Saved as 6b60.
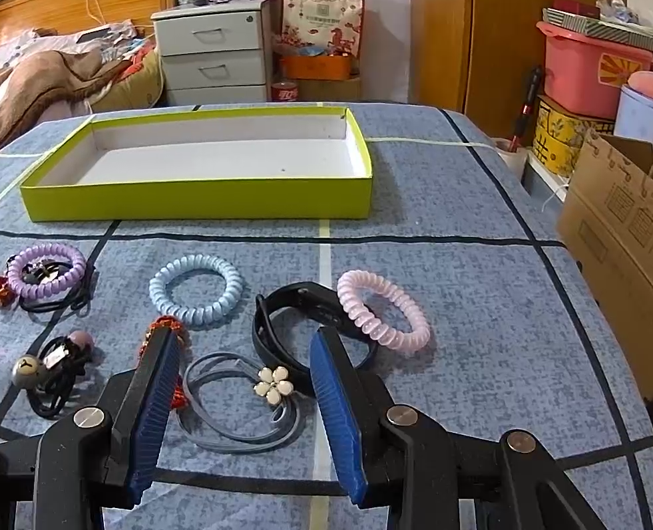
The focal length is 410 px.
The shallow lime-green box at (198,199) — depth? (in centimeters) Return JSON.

{"result_cm": 27}

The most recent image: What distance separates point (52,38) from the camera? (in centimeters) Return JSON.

{"result_cm": 131}

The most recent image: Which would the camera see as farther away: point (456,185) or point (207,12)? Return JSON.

{"result": "point (207,12)"}

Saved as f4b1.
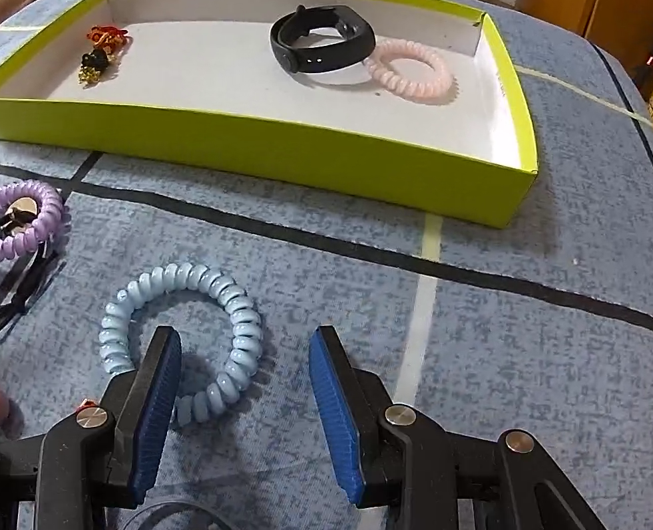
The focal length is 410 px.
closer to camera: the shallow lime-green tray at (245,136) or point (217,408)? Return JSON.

{"result": "point (217,408)"}

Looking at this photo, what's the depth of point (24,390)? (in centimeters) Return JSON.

{"result_cm": 11}

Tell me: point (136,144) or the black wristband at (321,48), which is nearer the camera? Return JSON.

{"result": "point (136,144)"}

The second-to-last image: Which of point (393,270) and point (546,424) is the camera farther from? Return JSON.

{"result": "point (393,270)"}

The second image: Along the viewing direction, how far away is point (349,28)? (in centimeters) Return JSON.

{"result_cm": 20}

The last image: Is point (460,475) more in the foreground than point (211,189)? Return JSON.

{"result": true}

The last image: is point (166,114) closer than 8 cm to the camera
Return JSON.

{"result": false}

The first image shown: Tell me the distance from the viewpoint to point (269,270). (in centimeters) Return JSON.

{"result_cm": 24}

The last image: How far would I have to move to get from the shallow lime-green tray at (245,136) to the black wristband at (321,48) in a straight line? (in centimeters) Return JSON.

{"result_cm": 8}

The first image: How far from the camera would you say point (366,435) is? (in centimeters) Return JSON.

{"result_cm": 8}

